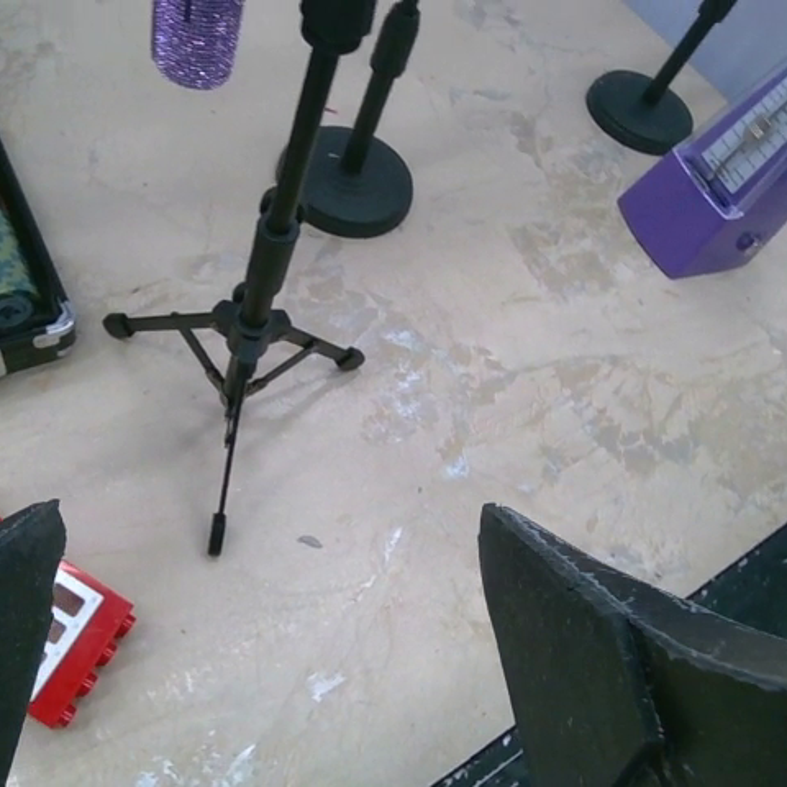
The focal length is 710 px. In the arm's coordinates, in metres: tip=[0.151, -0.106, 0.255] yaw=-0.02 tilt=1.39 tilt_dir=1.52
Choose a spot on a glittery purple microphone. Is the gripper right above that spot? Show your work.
Glittery purple microphone: at (194, 66)
Going straight down, the gripper lands at: (194, 694)
Offset right in the picture ~ -0.032 m
Offset up in the picture ~ 0.228 m
Picture right, in the arm's axes = (cos(yaw), sin(yaw)) = (cos(-0.02), sin(-0.02)) = (1.000, -0.020)
Picture up, in the arm's axes = (-sin(yaw), cos(yaw)) = (0.020, 1.000)
Move = offset right * picture right + offset up * picture up = -0.032 * (1.000, -0.020) + 0.228 * (0.020, 1.000) = (-0.027, 0.229) m
New position = tip + move = (0.151, -0.106) + (-0.027, 0.229) = (0.124, 0.123) m
Distance to move = sqrt((-0.027)**2 + 0.229**2) = 0.231 m
Lined up (within 0.02 m)? 0.231 >= 0.02, so no
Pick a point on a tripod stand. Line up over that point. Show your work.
Tripod stand: at (243, 318)
Going straight down, the gripper lands at: (194, 694)
Offset right in the picture ~ 0.005 m
Offset up in the picture ~ 0.161 m
Picture right, in the arm's axes = (cos(yaw), sin(yaw)) = (cos(-0.02), sin(-0.02)) = (1.000, -0.020)
Picture up, in the arm's axes = (-sin(yaw), cos(yaw)) = (0.020, 1.000)
Move = offset right * picture right + offset up * picture up = 0.005 * (1.000, -0.020) + 0.161 * (0.020, 1.000) = (0.008, 0.161) m
New position = tip + move = (0.151, -0.106) + (0.008, 0.161) = (0.159, 0.055) m
Distance to move = sqrt(0.008**2 + 0.161**2) = 0.161 m
Lined up already (within 0.02 m)? 0.161 >= 0.02, so no
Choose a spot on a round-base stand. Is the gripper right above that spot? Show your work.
Round-base stand: at (358, 204)
Going straight down, the gripper lands at: (194, 694)
Offset right in the picture ~ 0.093 m
Offset up in the picture ~ 0.347 m
Picture right, in the arm's axes = (cos(yaw), sin(yaw)) = (cos(-0.02), sin(-0.02)) = (1.000, -0.020)
Picture up, in the arm's axes = (-sin(yaw), cos(yaw)) = (0.020, 1.000)
Move = offset right * picture right + offset up * picture up = 0.093 * (1.000, -0.020) + 0.347 * (0.020, 1.000) = (0.100, 0.345) m
New position = tip + move = (0.151, -0.106) + (0.100, 0.345) = (0.251, 0.239) m
Distance to move = sqrt(0.100**2 + 0.345**2) = 0.359 m
Lined up (within 0.02 m)? 0.359 >= 0.02, so no
